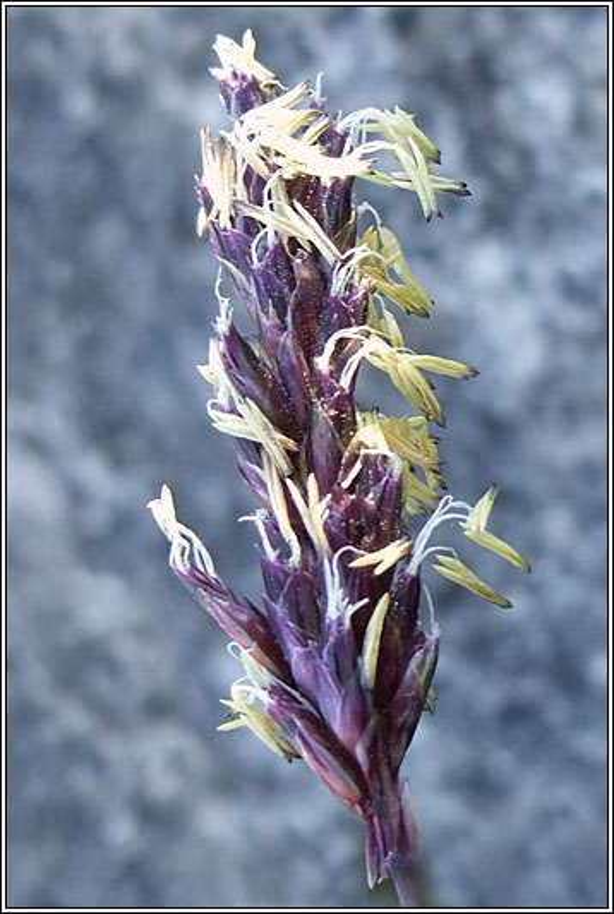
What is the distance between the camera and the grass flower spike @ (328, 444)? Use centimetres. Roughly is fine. 4 centimetres
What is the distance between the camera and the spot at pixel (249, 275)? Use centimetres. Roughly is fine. 5 centimetres
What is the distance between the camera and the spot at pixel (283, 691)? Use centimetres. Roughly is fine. 5 centimetres
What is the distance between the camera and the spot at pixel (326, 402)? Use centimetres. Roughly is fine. 5 centimetres
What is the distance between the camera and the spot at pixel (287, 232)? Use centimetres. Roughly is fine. 5 centimetres
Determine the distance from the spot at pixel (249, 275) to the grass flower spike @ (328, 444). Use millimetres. 5 millimetres
